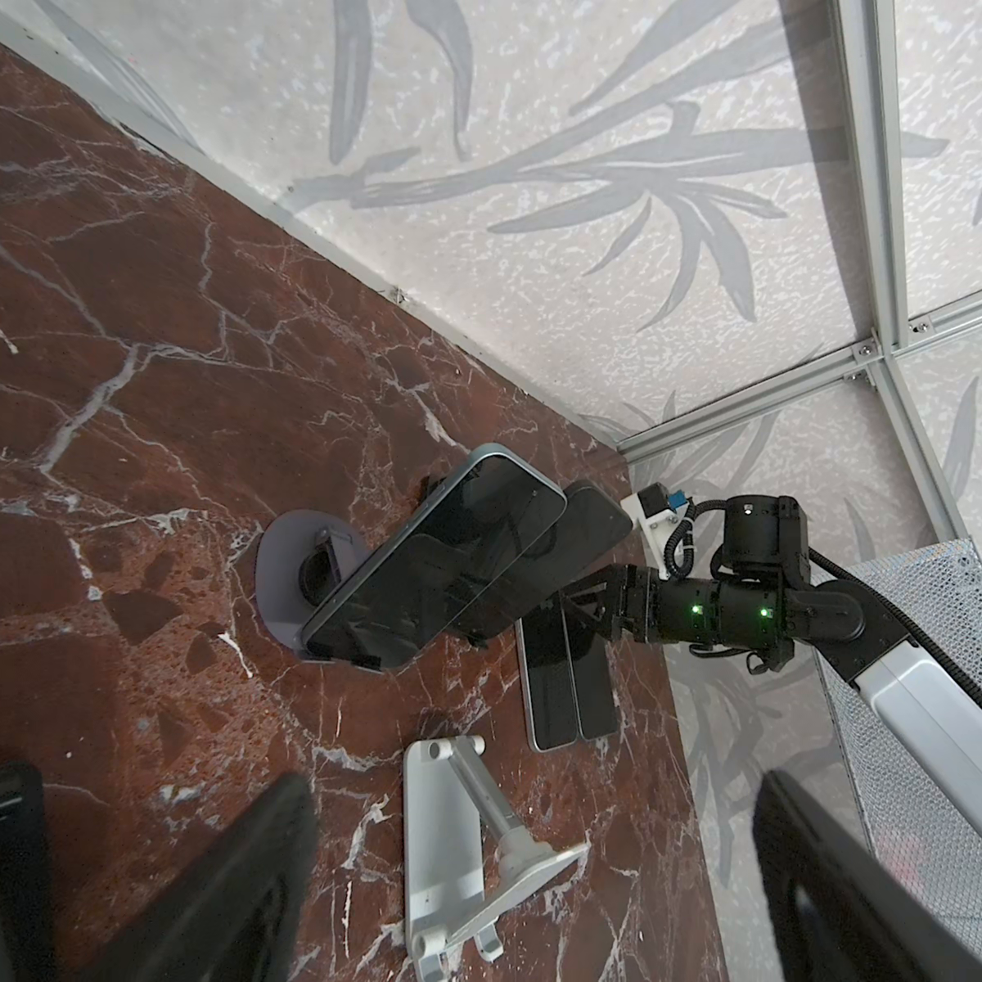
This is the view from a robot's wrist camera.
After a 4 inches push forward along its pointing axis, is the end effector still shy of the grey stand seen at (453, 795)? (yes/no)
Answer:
yes
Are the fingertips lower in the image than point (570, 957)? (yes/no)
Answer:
no
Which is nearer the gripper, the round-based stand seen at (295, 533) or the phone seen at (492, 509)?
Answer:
the phone
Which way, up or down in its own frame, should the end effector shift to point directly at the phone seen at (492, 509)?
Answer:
down
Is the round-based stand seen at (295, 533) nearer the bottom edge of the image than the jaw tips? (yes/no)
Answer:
no
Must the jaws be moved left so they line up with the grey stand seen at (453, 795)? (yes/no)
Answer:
yes
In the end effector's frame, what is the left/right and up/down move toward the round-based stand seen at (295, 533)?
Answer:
left by 5.6 inches, down by 3.4 inches
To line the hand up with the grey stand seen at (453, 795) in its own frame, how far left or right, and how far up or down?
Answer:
left by 2.0 inches, down by 9.8 inches
